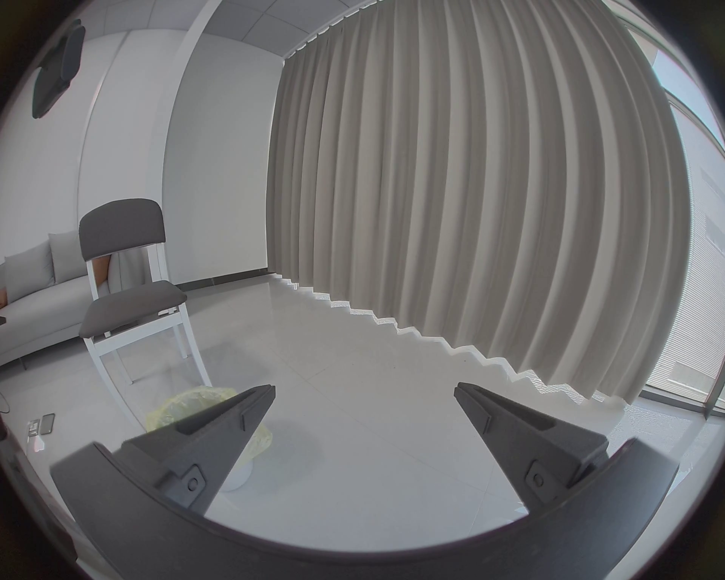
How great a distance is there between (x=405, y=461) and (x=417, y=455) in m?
0.048

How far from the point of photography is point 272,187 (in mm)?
2029

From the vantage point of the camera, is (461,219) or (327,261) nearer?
(461,219)

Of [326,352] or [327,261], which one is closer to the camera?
[326,352]

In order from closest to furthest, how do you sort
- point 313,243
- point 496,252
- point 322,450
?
1. point 322,450
2. point 496,252
3. point 313,243

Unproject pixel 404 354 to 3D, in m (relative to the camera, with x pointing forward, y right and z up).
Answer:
(1.052, 0.235, -0.354)

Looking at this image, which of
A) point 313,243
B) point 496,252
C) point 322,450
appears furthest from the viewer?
point 313,243

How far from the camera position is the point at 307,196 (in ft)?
5.354

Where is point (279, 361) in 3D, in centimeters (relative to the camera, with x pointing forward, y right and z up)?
(91.1, -41.4, -35.8)

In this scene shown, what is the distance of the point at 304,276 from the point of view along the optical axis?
1883mm

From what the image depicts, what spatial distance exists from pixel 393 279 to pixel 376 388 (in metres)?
0.740

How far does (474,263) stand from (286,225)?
1798mm

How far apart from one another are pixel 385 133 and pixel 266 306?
1.567 meters

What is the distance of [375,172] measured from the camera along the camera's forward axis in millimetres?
1222

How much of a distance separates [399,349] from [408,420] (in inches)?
18.93

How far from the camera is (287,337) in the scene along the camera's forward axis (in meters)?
1.125

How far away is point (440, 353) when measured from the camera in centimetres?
106.8

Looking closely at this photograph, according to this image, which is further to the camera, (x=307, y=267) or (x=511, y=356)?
(x=307, y=267)

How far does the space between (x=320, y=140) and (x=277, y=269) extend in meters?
1.509

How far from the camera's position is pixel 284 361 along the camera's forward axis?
0.919 metres

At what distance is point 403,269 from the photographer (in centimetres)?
119.6

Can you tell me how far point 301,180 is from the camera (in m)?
1.669

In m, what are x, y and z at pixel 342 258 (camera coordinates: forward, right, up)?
(1.539, -0.154, 0.256)
